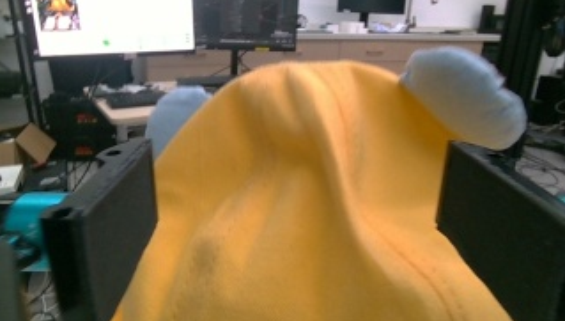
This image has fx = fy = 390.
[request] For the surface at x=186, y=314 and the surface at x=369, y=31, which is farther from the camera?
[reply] The surface at x=369, y=31
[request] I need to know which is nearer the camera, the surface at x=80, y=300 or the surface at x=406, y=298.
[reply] The surface at x=80, y=300
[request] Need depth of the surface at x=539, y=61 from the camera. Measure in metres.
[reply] 1.128 m
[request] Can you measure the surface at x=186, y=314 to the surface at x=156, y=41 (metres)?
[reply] 1.537 m
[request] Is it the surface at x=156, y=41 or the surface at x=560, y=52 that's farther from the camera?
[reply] The surface at x=560, y=52
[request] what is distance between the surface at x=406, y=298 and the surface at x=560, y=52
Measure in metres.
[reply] 4.042 m
